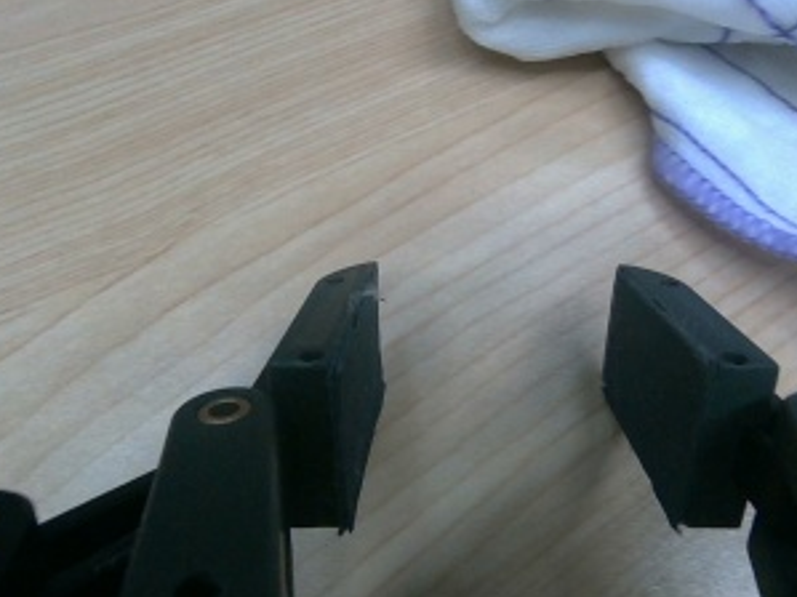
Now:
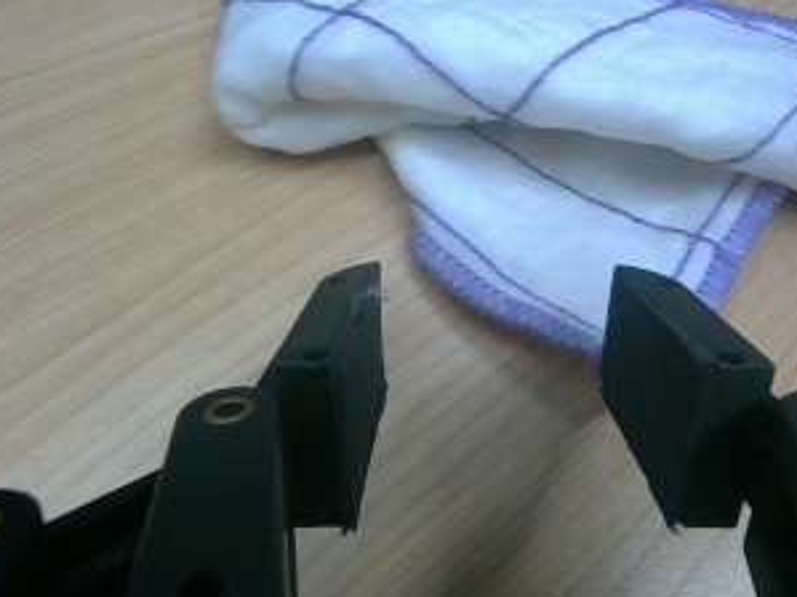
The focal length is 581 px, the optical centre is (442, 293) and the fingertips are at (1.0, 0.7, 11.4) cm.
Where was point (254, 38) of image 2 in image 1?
out of view
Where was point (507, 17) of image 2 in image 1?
out of view
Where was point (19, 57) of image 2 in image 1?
out of view
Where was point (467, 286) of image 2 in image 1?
[726, 212]
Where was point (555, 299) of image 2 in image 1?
out of view
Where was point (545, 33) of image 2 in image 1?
out of view
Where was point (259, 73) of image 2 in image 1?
out of view
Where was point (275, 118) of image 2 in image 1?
[515, 18]
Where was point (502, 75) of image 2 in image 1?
out of view
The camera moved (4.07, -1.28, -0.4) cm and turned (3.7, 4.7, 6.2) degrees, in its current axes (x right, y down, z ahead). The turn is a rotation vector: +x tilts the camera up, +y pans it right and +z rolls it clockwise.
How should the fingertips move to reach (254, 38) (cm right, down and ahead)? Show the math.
Same point in image 1: out of view, so can't triangulate
Depth by eye ~ 13.2 cm
Right of the camera = (x - centre x) * depth / focal length = (254 - 442) * 13.2 / 581 = -4.3 cm
Down from the camera = (y - centre y) * depth / focal length = (38 - 293) * 13.2 / 581 = -5.8 cm
Offset = (right, down, depth) - fingertips = (-4.3, -5.8, 13.2) - (1.0, 0.7, 11.4) = (-5.3, -6.5, 1.8) cm
Between the fingers? no
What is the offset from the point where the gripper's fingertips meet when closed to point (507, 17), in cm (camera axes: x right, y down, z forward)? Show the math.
Same point in image 1: out of view, so can't triangulate
Depth by eye ~ 13.2 cm
Right of the camera = (x - centre x) * depth / focal length = (507 - 442) * 13.2 / 581 = 1.5 cm
Down from the camera = (y - centre y) * depth / focal length = (17 - 293) * 13.2 / 581 = -6.3 cm
Offset = (right, down, depth) - fingertips = (1.5, -6.3, 13.2) - (1.0, 0.7, 11.4) = (0.5, -7.0, 1.8) cm
Between the fingers? no
